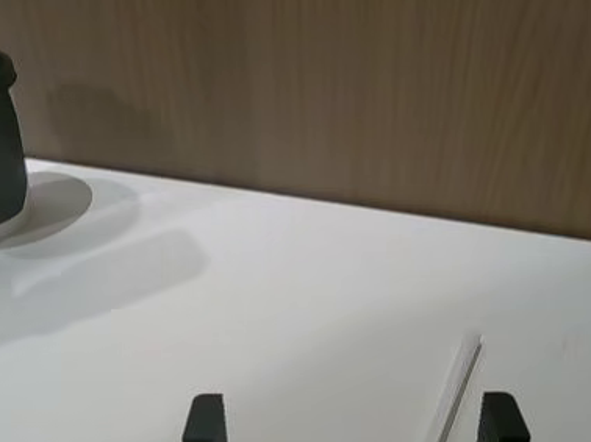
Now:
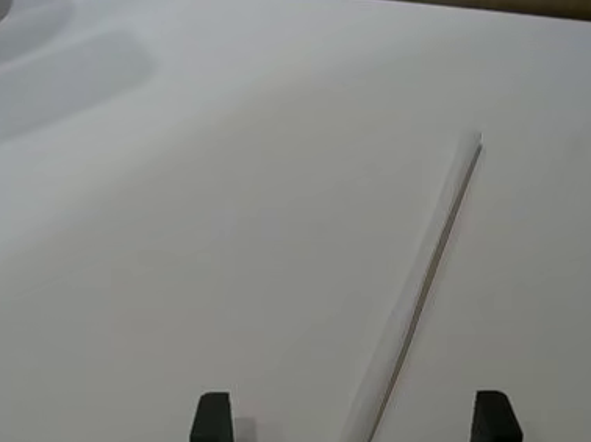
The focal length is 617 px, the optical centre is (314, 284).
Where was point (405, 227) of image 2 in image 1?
[417, 414]
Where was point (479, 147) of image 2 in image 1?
[479, 345]
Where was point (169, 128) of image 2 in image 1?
[217, 316]
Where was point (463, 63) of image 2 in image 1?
[467, 270]
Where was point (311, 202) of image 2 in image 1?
[336, 387]
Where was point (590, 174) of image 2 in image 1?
[577, 372]
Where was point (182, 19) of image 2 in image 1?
[231, 222]
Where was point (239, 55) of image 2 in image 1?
[278, 255]
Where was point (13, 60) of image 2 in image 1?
[89, 250]
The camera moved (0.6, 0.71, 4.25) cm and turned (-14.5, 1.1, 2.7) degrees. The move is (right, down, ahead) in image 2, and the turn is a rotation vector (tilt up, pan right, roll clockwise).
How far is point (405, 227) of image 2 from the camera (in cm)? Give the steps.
In image 1: (417, 414)
Lens distortion: small
Corrected for the turn = (417, 414) rotated by (14.5, -1.1, -2.7) degrees = (405, 251)
Shift in y = 251 - 227 = 24 px
Pixels from centre = 251 - 284 = -33 px
Depth = (focal length * move down - pixels from centre * move ahead) / shift = (617 * 0.71 - (-33) * 4.25) / 24 = (438.07 - (-140.25)) / 24 = 578.32 / 24 = 24.1 cm
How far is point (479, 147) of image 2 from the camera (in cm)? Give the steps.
In image 1: (479, 345)
Lens distortion: small
Corrected for the turn = (479, 345) rotated by (14.5, -1.1, -2.7) degrees = (467, 180)
Shift in y = 180 - 147 = 33 px
Pixels from centre = 180 - 284 = -104 px
Depth = (focal length * move down - pixels from centre * move ahead) / shift = (617 * 0.71 - (-104) * 4.25) / 33 = (438.07 - (-442)) / 33 = 880.07 / 33 = 26.7 cm
